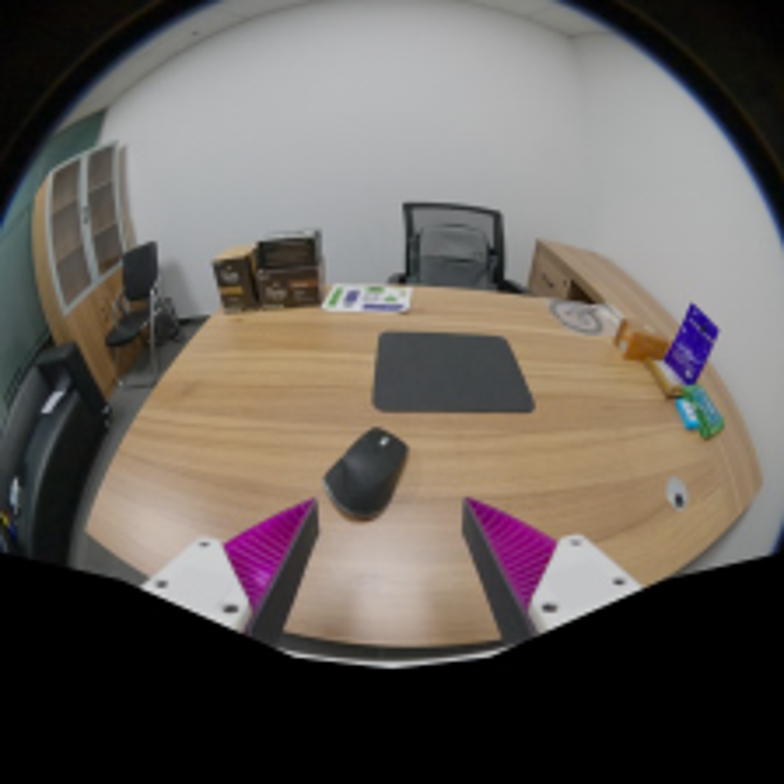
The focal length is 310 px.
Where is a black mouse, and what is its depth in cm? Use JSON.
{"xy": [362, 481], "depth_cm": 31.9}
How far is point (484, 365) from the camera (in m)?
0.520
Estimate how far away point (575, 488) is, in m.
0.343
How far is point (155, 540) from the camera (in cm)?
26.1
